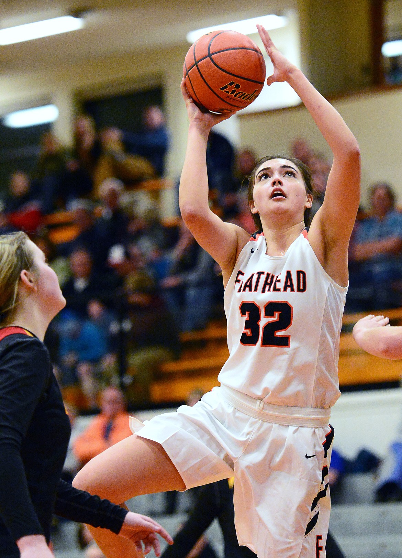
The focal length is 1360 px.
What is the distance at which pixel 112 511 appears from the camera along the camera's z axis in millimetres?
4738

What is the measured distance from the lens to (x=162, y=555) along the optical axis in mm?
7543

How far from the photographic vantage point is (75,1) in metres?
19.8

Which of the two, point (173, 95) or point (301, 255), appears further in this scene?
point (173, 95)

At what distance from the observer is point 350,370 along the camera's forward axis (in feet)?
44.7

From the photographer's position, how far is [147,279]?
14742 mm

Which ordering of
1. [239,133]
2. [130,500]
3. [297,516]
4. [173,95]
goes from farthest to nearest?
1. [173,95]
2. [239,133]
3. [130,500]
4. [297,516]

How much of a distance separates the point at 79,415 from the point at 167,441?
9589 millimetres

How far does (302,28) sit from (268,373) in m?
16.0

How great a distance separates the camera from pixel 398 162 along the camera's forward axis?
18.4 meters

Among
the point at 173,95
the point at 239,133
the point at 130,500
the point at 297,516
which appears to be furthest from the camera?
the point at 173,95

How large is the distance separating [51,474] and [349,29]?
17885 millimetres

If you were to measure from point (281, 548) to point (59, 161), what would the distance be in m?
17.0

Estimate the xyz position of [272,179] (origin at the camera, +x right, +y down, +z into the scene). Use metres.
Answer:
(0.30, -0.42, 5.77)

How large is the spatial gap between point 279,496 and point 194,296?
30.4 feet

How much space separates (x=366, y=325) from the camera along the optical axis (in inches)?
190

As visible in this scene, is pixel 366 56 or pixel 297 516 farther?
pixel 366 56

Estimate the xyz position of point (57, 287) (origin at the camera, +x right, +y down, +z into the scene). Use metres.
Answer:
(-0.50, 0.03, 4.79)

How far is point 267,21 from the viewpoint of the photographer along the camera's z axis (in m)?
21.1

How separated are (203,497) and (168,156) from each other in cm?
1660

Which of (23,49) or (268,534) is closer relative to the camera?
(268,534)

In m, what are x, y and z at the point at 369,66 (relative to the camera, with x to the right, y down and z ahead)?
(2.57, -3.24, 20.75)

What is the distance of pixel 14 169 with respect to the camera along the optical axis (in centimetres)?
2608
